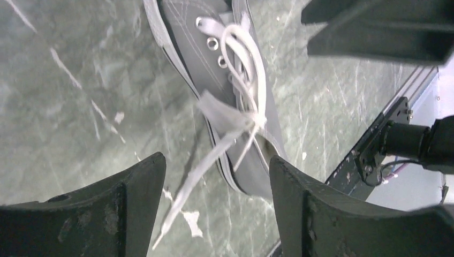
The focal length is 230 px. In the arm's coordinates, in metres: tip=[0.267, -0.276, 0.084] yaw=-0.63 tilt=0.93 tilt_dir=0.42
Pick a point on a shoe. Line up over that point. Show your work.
Shoe: pixel (197, 26)
Spot straight below the gripper: (172, 139)
Error right in the image ≈ 0.002 m
Error up in the image ≈ 0.089 m
Image right, in the arm's axes = (cos(yaw), sin(yaw)) = (cos(-0.63), sin(-0.63)) = (0.808, -0.589)
Image up, in the arm's axes = (-sin(yaw), cos(yaw)) = (0.589, 0.808)
Move = error right × image right + error up × image up = 0.002 × (0.808, -0.589) + 0.089 × (0.589, 0.808) = (0.054, 0.071) m
Target = tip + move = (0.267, -0.276) + (0.054, 0.071) = (0.321, -0.205) m
Length of the move = √(0.054² + 0.071²) = 0.089 m
Lined up before the move (within 0.02 m)? 0.089 ≥ 0.02, so no
